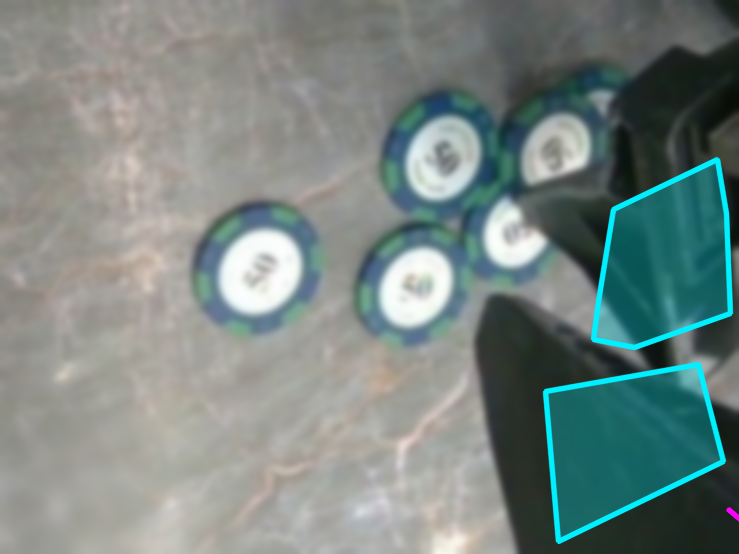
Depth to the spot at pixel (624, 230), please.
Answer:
11.3 inches
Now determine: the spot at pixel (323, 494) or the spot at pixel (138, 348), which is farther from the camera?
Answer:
the spot at pixel (323, 494)
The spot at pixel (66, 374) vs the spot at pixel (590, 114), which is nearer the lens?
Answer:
the spot at pixel (66, 374)
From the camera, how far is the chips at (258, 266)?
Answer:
12.0 inches
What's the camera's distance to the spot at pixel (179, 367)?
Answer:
12.1 inches
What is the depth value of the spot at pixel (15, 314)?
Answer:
10.9 inches
